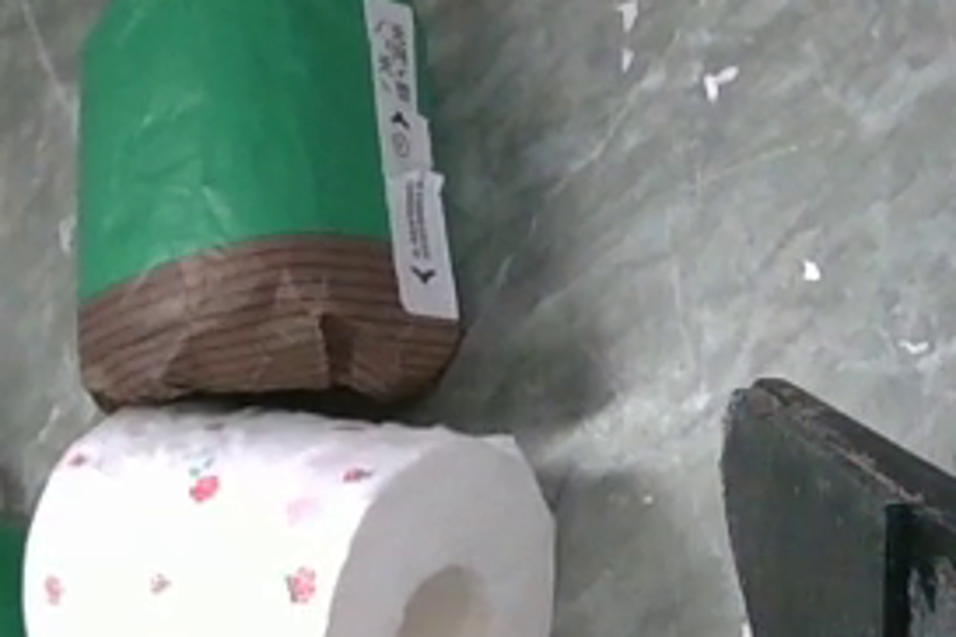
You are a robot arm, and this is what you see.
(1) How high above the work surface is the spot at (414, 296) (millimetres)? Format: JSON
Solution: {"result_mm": 58}
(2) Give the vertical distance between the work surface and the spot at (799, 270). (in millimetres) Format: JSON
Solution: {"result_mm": 0}
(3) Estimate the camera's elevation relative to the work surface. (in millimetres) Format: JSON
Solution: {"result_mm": 369}
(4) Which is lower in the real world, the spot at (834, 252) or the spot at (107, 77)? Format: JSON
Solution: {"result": "spot at (834, 252)"}
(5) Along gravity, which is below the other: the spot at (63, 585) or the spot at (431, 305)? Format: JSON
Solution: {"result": "spot at (431, 305)"}
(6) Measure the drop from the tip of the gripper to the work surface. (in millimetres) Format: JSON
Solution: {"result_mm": 252}
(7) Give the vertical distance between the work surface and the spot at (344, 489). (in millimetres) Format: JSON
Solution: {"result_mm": 94}
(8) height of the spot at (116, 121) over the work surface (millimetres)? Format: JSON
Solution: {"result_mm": 100}
